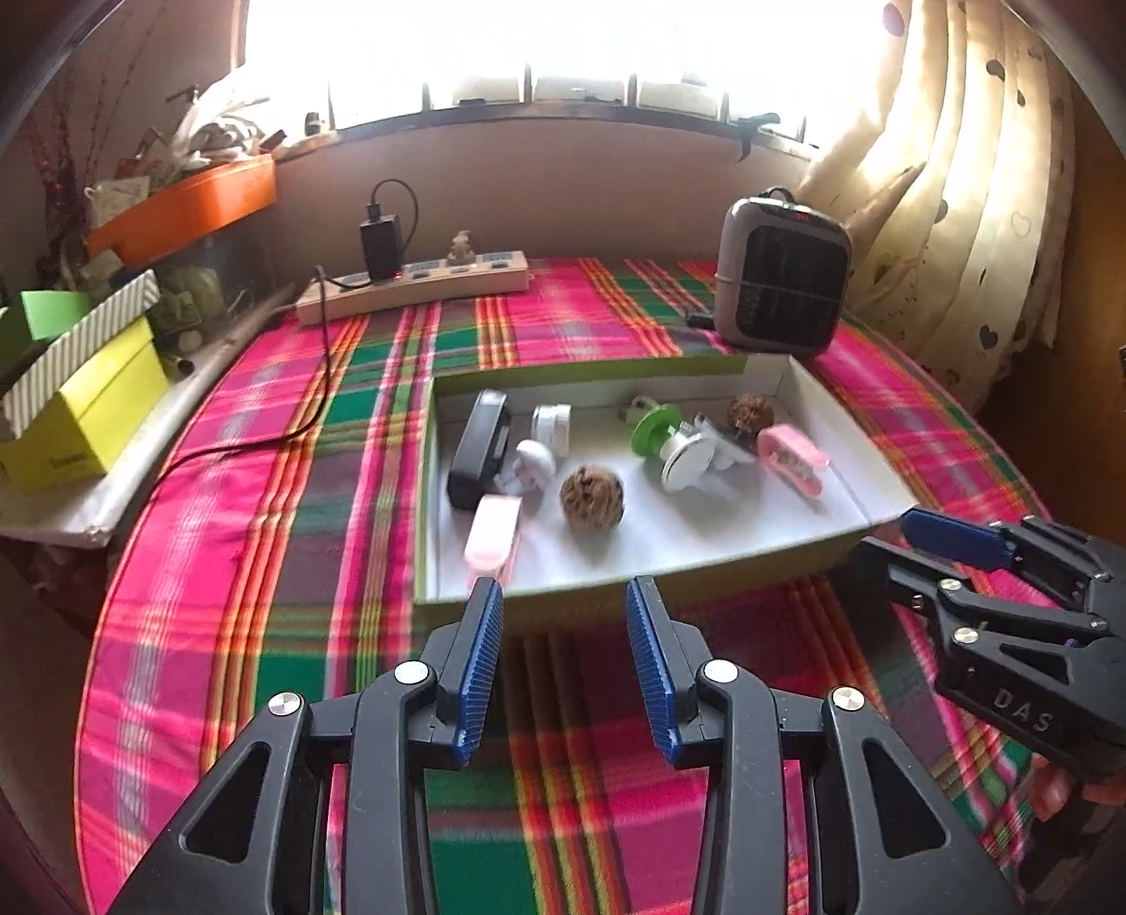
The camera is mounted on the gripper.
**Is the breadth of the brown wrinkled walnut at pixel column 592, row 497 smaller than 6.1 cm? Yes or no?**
yes

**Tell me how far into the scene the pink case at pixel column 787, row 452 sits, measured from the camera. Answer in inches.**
8.6

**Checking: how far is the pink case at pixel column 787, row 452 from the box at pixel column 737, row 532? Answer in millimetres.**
58

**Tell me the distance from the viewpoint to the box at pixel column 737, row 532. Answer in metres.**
0.204

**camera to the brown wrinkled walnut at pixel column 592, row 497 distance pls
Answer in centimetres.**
19.0

